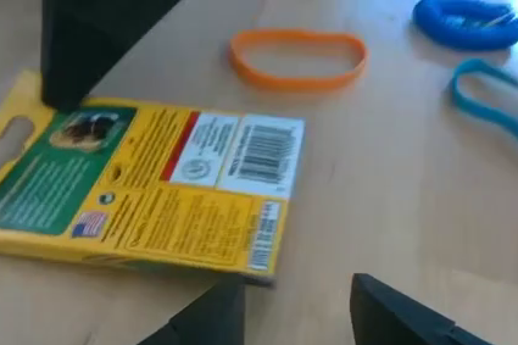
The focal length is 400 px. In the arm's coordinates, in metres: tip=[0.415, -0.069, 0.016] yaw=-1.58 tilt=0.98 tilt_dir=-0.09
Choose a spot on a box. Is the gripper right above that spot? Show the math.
Box: at (144, 184)
Spot straight below the gripper: (286, 318)
Error right in the picture ≈ -0.048 m
Error up in the picture ≈ 0.039 m
Picture right, in the arm's axes = (cos(yaw), sin(yaw)) = (cos(-1.58), sin(-1.58)) = (-0.009, -1.000)
Picture up, in the arm's axes = (-sin(yaw), cos(yaw)) = (1.000, -0.009)
Move = error right · picture right + error up · picture up = -0.048 · (-0.009, -1.000) + 0.039 · (1.000, -0.009) = (0.039, 0.048) m
New position = tip + move = (0.415, -0.069) + (0.039, 0.048) = (0.454, -0.021) m
Distance to move = √(0.039² + 0.048²) = 0.062 m
Lined up (within 0.02 m)? 0.062 ≥ 0.02, so no
